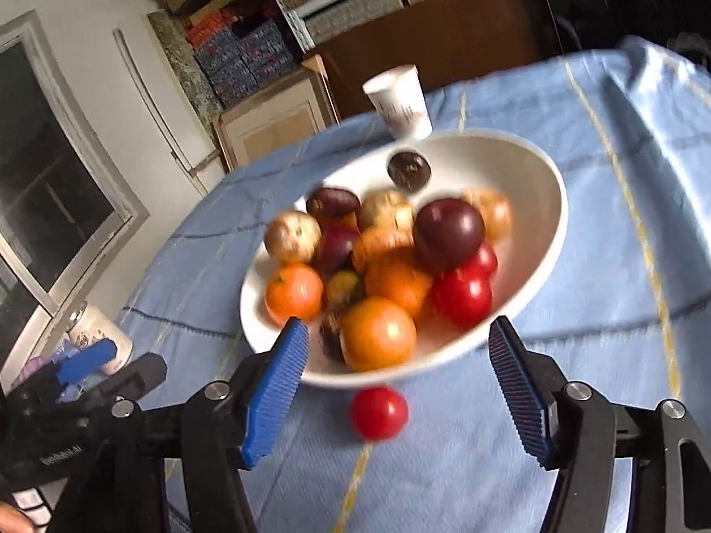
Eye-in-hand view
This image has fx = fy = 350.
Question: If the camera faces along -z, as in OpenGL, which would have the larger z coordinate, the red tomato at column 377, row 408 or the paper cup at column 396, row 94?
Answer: the red tomato

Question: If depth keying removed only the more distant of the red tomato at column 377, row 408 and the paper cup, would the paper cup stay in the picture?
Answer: no

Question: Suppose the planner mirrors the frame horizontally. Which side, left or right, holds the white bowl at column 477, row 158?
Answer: left

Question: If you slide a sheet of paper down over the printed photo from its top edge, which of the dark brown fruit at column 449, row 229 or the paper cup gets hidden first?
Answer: the paper cup

